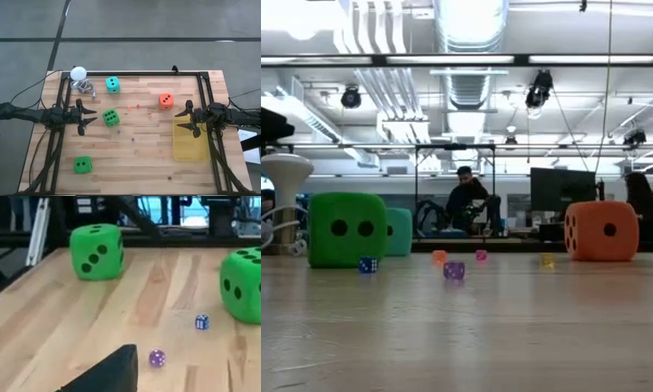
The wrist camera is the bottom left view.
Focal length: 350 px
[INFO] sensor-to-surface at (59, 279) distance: 642 millimeters
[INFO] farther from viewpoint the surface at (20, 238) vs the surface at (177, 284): the surface at (20, 238)
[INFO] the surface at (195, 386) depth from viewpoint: 342 millimeters
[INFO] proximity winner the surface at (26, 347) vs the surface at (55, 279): the surface at (26, 347)
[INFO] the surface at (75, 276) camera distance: 640 millimeters
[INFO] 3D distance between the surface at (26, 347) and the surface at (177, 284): 252 millimeters
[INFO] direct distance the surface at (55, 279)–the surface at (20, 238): 252 millimeters
